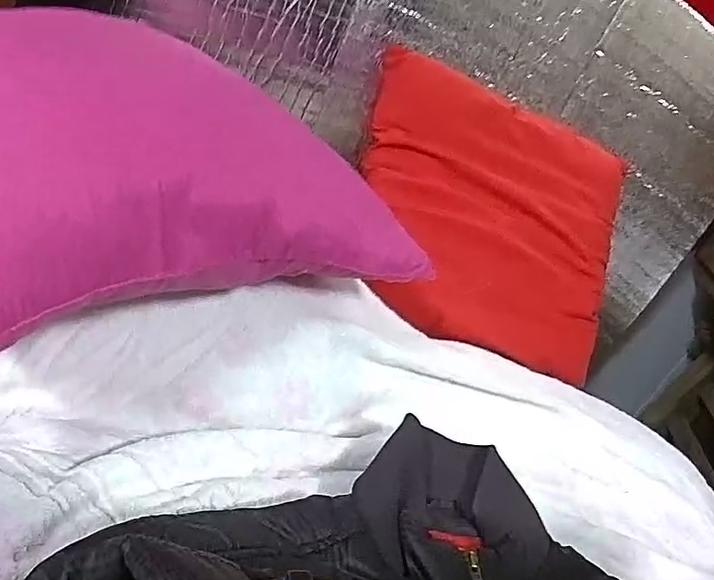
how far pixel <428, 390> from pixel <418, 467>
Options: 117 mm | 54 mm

117 mm

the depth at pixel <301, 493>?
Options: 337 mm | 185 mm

337 mm

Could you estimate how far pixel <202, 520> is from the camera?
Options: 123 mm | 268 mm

268 mm

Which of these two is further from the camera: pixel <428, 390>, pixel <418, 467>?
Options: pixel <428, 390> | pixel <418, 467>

pixel <428, 390>

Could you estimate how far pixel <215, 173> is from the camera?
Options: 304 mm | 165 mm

304 mm

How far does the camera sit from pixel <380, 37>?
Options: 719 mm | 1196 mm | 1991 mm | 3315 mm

719 mm

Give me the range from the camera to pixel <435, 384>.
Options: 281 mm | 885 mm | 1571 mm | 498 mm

498 mm

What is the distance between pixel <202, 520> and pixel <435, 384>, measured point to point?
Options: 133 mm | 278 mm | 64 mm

278 mm

